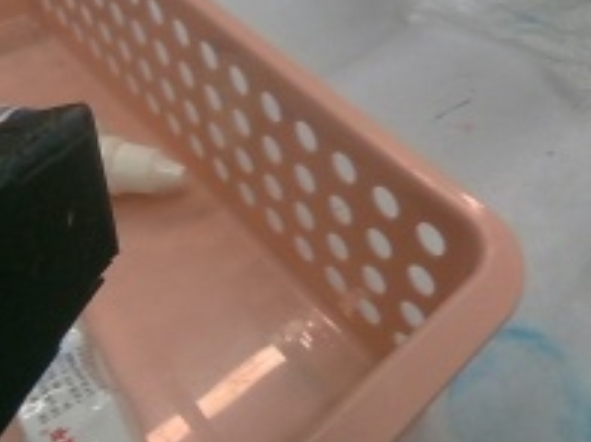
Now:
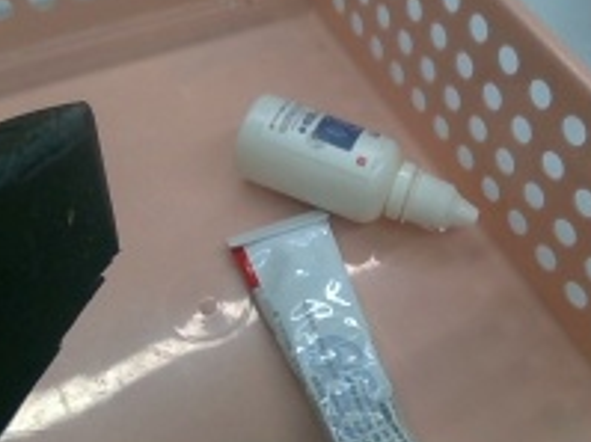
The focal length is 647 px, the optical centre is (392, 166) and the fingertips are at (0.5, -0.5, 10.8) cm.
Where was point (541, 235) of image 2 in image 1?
[237, 173]
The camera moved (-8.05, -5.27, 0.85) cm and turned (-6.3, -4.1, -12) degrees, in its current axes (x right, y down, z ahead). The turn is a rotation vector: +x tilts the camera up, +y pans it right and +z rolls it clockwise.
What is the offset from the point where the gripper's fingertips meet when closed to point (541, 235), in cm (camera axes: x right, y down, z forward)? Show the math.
Match in image 1: (237, 173)
Lens distortion: small
Without the rotation = (237, 173) rotated by (6.3, 4.1, 12) degrees = (293, 75)
Parallax in x = 293 - 541 = -248 px
Pixels from centre = 293 - 392 = -99 px
Depth = (focal length · move right - pixels from centre · move ahead) / parallax = (647 · (-8.05) - (-99) · 0.85) / (-248) = (-5208.35 - (-84.15)) / (-248) = -5124.2 / (-248) = 20.7 cm
Right of the camera = (x - centre x) · depth / focal length = (541 - 392) · 20.7 / 647 = 4.8 cm
Down from the camera = (y - centre y) · depth / focal length = (235 - 166) · 20.7 / 647 = 2.2 cm
Offset = (right, down, depth) - fingertips = (4.8, 2.2, 20.7) - (0.5, -0.5, 10.8) = (4.3, 2.7, 9.9) cm
If I closed now, would that point be between the fingertips? no
